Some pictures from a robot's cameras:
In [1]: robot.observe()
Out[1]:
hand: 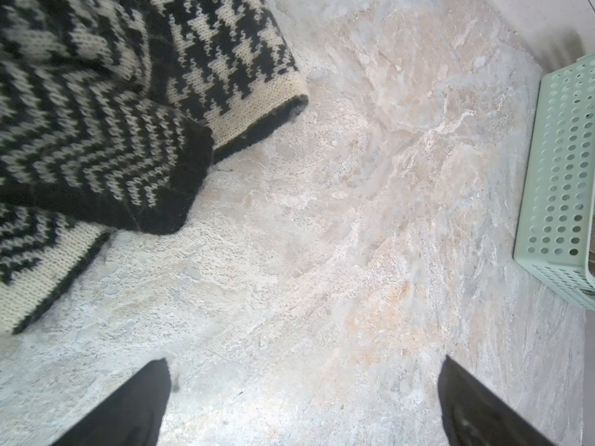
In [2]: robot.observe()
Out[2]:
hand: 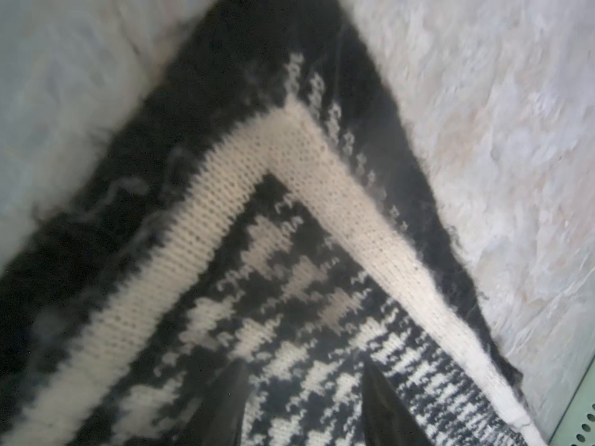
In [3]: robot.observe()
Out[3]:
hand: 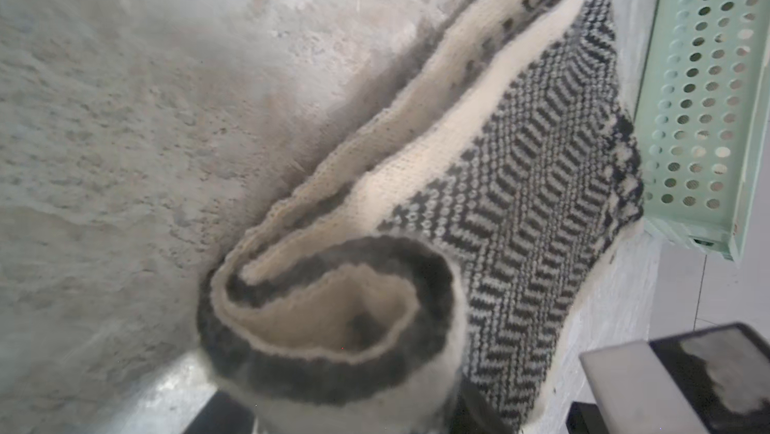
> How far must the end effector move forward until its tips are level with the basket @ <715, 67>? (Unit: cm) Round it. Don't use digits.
twenty-seven centimetres
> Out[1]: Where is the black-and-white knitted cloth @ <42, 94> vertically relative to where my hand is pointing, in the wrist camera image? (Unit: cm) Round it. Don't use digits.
up seven centimetres
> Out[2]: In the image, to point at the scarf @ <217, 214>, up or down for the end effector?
up
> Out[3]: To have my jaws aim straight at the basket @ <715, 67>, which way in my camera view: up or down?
up
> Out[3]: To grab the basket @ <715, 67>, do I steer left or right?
right
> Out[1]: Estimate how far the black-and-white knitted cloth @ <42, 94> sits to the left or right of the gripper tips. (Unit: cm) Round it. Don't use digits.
left ten centimetres
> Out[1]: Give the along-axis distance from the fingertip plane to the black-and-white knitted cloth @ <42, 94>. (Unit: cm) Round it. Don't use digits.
five centimetres
